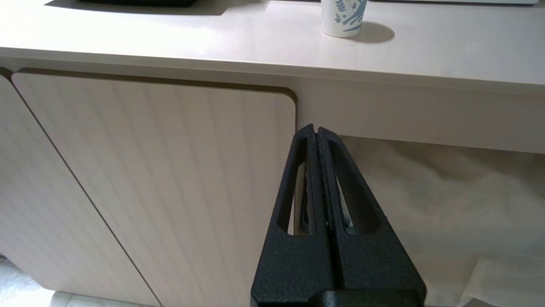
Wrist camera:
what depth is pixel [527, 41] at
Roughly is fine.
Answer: around 42 centimetres
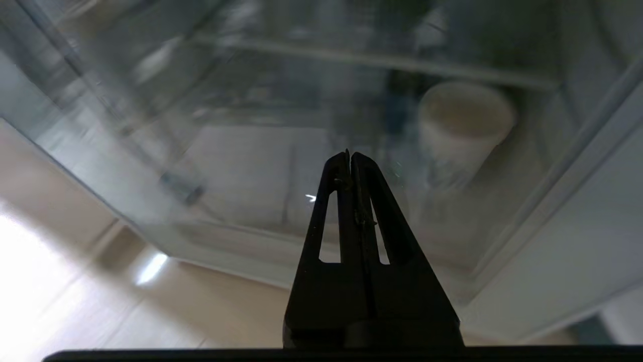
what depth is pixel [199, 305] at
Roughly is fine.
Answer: around 36 centimetres
